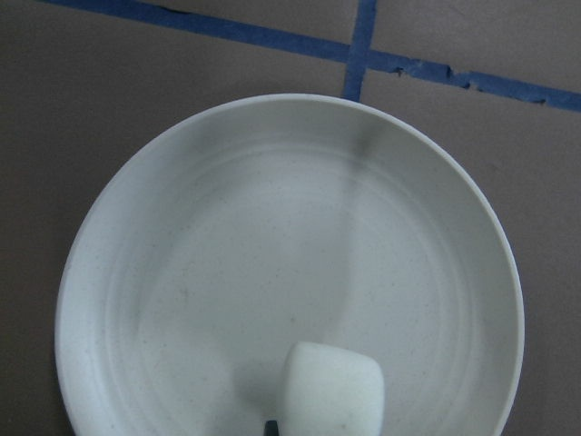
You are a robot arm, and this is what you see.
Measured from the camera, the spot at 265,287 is 8.0 in away.
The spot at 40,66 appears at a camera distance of 8.2 in.
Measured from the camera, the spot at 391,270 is 8.1 in away.
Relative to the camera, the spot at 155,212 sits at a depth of 7.7 in.
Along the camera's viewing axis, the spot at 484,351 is 7.6 in out.
